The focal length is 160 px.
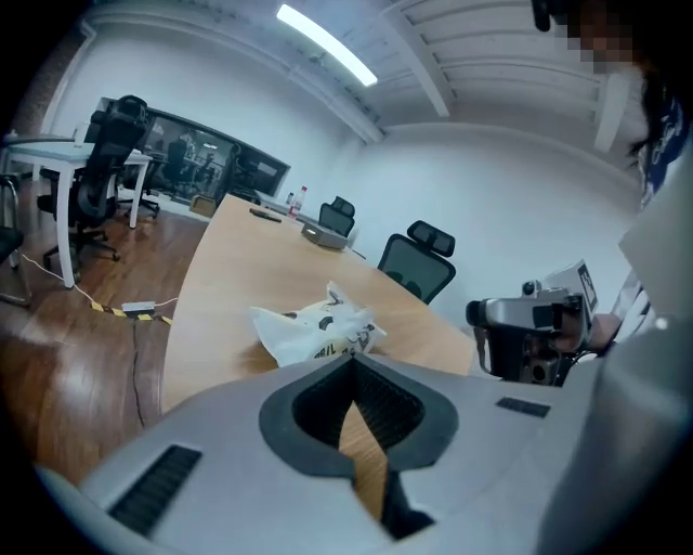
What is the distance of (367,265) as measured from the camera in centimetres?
87.0

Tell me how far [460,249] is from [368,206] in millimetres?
1325

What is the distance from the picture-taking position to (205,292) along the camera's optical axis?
15.4cm

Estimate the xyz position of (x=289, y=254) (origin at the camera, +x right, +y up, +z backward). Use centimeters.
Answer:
(-15.9, 5.6, -42.2)

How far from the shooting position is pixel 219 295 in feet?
0.541

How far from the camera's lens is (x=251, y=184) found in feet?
7.409

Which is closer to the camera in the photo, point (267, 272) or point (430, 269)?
point (267, 272)

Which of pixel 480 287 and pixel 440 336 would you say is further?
pixel 480 287

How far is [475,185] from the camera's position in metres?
1.253

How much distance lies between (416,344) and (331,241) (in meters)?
0.581

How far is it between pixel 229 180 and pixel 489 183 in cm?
283.4

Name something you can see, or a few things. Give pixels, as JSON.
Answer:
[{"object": "pack", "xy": [314, 328]}]

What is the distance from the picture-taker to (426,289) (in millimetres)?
1036

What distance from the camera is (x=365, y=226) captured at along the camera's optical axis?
2.138 meters

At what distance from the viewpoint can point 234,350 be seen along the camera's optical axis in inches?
4.73

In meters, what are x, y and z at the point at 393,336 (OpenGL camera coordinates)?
(0.085, -0.118, -0.295)

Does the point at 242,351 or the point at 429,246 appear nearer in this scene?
the point at 242,351

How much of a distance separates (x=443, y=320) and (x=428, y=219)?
1325mm
